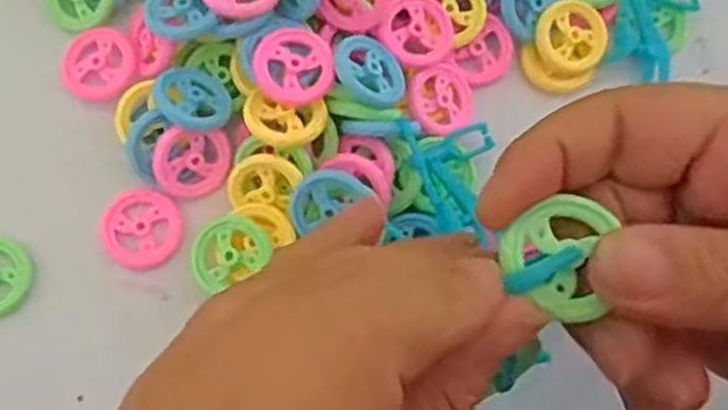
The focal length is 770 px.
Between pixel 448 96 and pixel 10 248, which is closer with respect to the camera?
pixel 10 248

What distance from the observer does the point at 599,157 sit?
0.19 metres

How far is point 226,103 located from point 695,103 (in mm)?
162

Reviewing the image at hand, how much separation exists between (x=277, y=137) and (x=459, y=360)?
0.13 m

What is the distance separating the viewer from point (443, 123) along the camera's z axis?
0.994 feet

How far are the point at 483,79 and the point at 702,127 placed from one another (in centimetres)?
14.0

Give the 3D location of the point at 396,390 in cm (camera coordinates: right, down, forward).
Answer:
(0.5, 3.3, 13.8)

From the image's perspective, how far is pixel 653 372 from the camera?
0.592ft

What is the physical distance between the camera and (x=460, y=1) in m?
0.31

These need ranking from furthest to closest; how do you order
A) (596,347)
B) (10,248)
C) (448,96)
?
(448,96) → (10,248) → (596,347)

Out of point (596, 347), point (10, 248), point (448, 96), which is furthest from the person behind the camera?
point (448, 96)

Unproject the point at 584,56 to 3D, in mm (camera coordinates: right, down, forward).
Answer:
(89, -61, 320)

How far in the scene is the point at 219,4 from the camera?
27.2 cm

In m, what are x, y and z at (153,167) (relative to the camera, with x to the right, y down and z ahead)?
(-0.077, -0.014, 0.275)

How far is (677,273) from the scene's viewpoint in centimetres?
17.1

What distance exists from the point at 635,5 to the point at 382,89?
0.12m

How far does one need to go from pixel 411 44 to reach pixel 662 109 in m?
0.13

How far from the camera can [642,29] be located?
1.052ft

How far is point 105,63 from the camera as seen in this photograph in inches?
11.46

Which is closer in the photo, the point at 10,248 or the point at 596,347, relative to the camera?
the point at 596,347

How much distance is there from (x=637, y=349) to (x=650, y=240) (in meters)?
0.03

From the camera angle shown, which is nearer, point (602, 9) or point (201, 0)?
point (201, 0)

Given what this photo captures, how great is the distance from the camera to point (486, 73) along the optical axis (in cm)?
31.6
